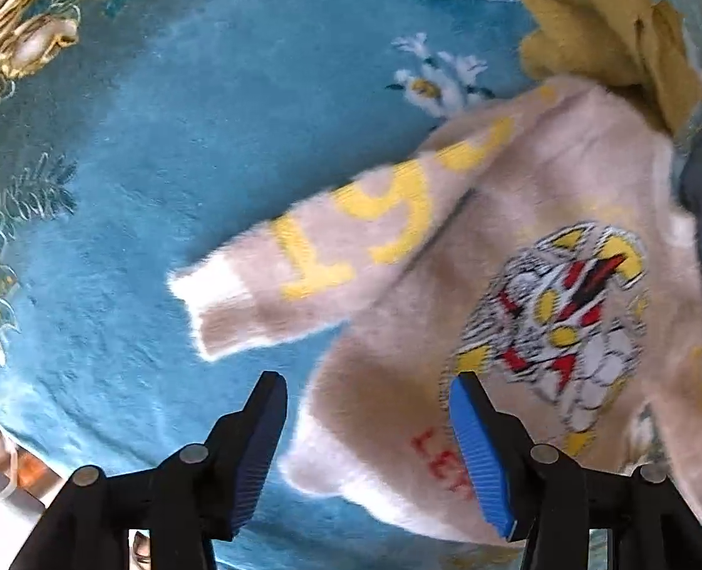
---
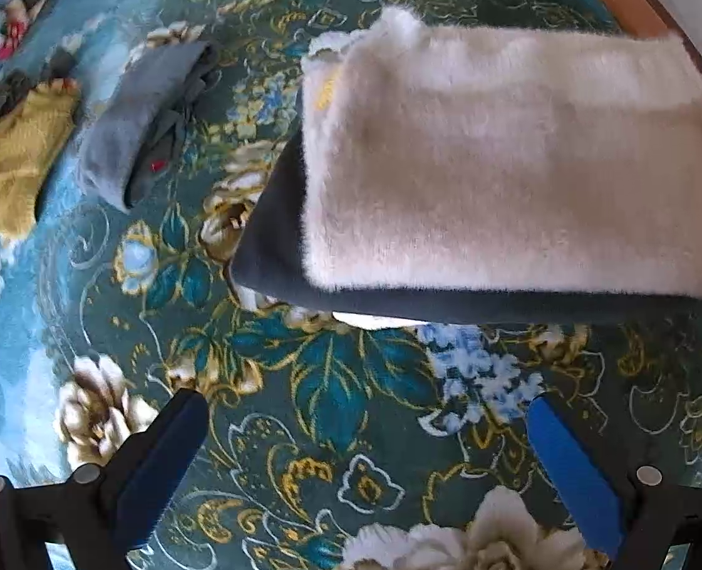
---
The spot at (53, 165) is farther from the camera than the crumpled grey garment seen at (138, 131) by 9.3 cm.
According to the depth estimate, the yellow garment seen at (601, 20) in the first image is 21.2 cm from the camera.
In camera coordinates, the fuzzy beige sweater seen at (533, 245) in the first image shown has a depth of 29.4 cm.
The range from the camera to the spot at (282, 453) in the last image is 31.0 cm.
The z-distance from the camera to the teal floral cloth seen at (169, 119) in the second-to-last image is 27.2 cm.
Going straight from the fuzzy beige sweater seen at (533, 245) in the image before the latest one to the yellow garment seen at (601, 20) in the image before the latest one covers 21.2 cm.
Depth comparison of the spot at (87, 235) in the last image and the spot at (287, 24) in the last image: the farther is the spot at (287, 24) in the last image.
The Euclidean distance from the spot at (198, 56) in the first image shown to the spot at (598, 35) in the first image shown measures 34.0 cm.
